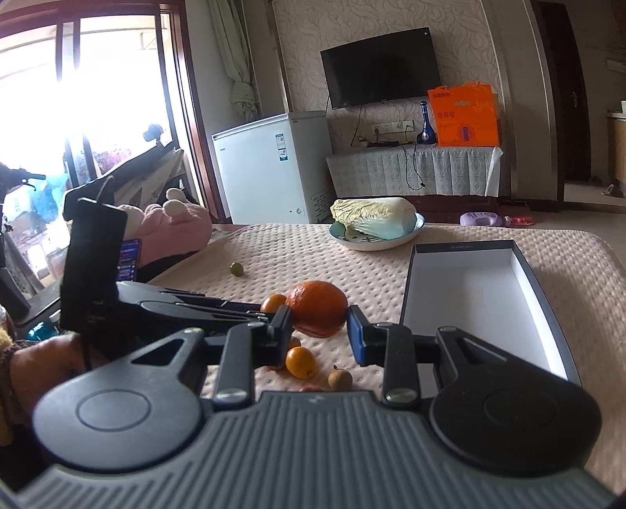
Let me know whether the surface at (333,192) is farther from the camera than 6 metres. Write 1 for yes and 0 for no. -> 0
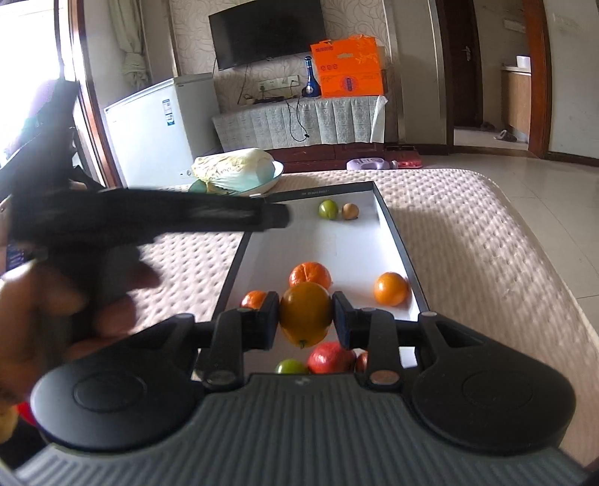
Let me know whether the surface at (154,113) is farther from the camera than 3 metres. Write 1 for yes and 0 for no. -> 0
